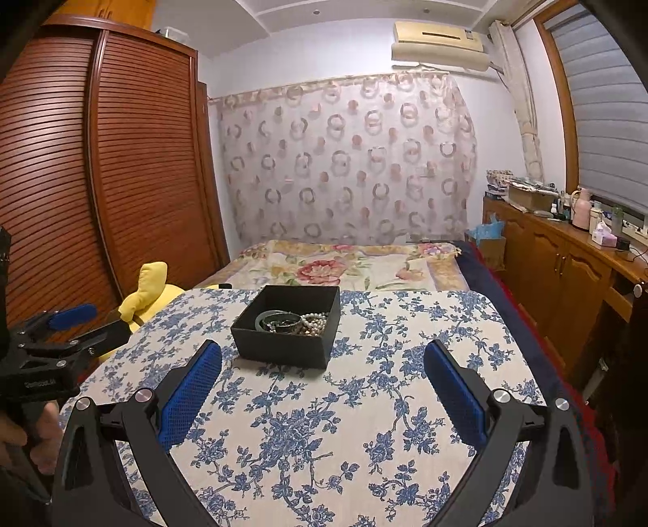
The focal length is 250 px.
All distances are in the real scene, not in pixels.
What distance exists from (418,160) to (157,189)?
191.4cm

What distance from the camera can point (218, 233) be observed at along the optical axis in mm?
1547

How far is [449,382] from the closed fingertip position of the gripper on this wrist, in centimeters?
6.8

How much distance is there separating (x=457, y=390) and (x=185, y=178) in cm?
142.6

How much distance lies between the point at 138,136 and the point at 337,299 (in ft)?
3.653

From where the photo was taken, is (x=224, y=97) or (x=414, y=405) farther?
(x=224, y=97)

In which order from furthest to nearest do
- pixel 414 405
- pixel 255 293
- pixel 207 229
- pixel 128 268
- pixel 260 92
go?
pixel 260 92
pixel 207 229
pixel 128 268
pixel 255 293
pixel 414 405

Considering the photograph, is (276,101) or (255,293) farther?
(276,101)

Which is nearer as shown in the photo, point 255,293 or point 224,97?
point 255,293

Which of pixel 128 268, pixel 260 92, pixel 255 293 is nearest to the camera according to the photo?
pixel 255 293

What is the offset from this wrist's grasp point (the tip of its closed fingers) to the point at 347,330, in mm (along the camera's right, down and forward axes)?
(37, 51, 250)

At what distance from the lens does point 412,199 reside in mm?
2005

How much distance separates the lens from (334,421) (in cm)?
23.3

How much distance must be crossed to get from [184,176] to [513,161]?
261.9 centimetres

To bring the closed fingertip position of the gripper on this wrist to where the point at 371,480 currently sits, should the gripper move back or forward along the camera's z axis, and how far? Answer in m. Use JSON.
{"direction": "forward", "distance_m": 0.034}

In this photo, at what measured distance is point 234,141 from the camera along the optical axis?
79.87 inches

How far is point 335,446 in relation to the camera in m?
0.204

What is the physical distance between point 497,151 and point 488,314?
7.146ft

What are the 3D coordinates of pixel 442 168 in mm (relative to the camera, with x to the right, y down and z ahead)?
(1025, -890, 1821)

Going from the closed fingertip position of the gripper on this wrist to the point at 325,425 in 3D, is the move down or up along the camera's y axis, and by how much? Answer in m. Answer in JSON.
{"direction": "down", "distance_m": 0.124}

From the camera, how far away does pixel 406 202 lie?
6.654 ft

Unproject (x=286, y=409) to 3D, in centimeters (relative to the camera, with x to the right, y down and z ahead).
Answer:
(-4.1, 15.5, 25.3)

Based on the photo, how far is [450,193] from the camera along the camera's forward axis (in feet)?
6.192

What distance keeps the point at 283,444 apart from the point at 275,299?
252 millimetres

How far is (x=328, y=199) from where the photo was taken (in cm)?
214.1

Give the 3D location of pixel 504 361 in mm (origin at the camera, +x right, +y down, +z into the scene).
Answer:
(247, 120, 258)

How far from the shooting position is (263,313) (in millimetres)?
392
